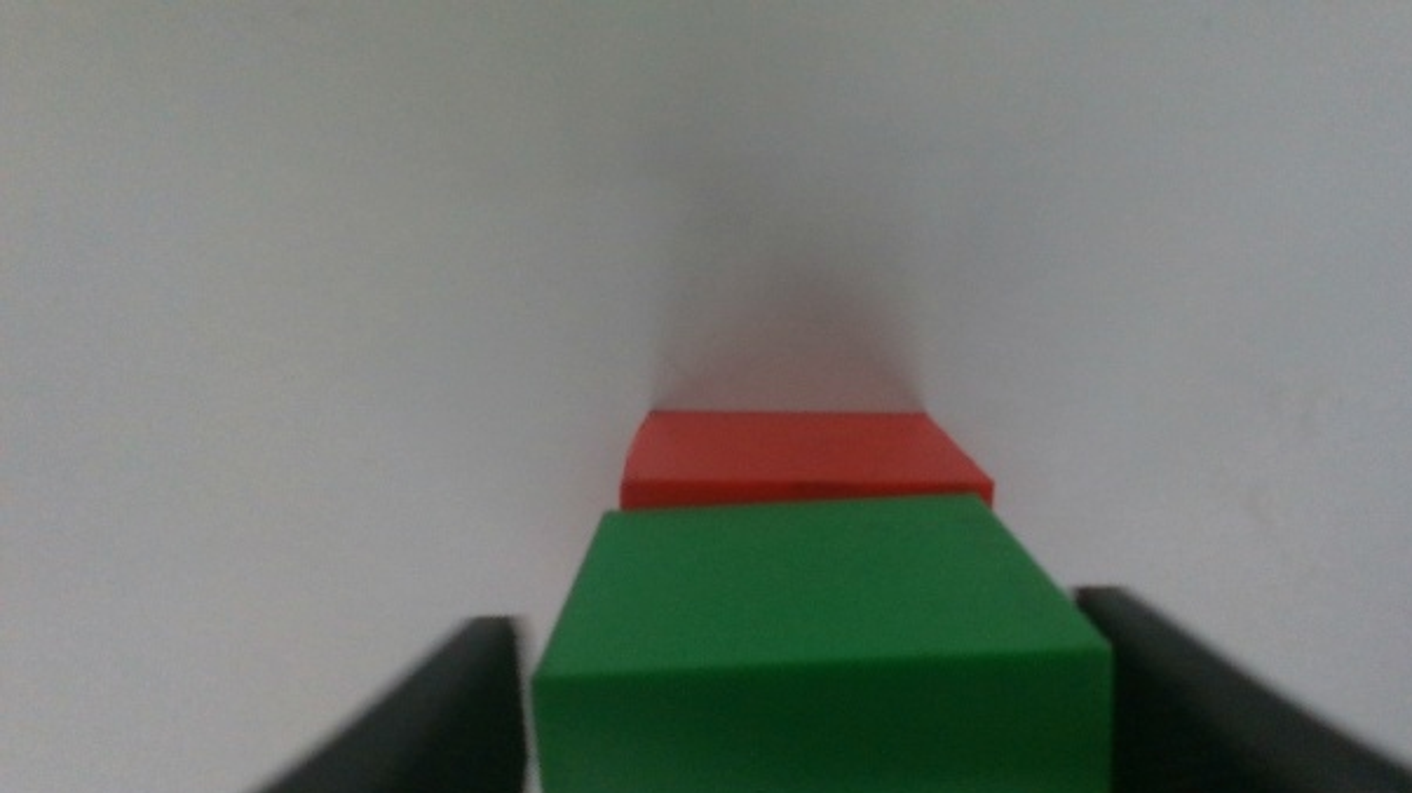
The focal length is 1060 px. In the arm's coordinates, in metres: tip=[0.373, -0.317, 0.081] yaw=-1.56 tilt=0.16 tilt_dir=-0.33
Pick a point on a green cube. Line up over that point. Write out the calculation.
Green cube: pixel (819, 669)
Going straight down, the gripper lands at: (785, 699)
Offset right in the image ≈ 0.001 m
Offset up in the image ≈ 0.012 m
Image right, in the arm's axes = (cos(yaw), sin(yaw)) = (cos(-1.56), sin(-1.56)) = (0.011, -1.000)
Image up, in the arm's axes = (-sin(yaw), cos(yaw)) = (1.000, 0.011)
Move = offset right × image right + offset up × image up = 0.001 × (0.011, -1.000) + 0.012 × (1.000, 0.011) = (0.012, -0.001) m
New position = tip + move = (0.373, -0.317) + (0.012, -0.001) = (0.385, -0.318) m
Length of the move = √(0.012² + (-0.001)²) = 0.012 m
Lined up before moving (within 0.02 m)? 0.012 < 0.02, so yes
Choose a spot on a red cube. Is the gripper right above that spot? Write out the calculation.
Red cube: pixel (805, 458)
Going straight down, the gripper lands at: (785, 699)
Offset right in the image ≈ 0.007 m
Offset up in the image ≈ 0.017 m
Image right, in the arm's axes = (cos(yaw), sin(yaw)) = (cos(-1.56), sin(-1.56)) = (0.011, -1.000)
Image up, in the arm's axes = (-sin(yaw), cos(yaw)) = (1.000, 0.011)
Move = offset right × image right + offset up × image up = 0.007 × (0.011, -1.000) + 0.017 × (1.000, 0.011) = (0.017, -0.007) m
New position = tip + move = (0.373, -0.317) + (0.017, -0.007) = (0.390, -0.324) m
Length of the move = √(0.017² + (-0.007)²) = 0.018 m
Lined up (within 0.02 m)? 0.018 < 0.02, so yes
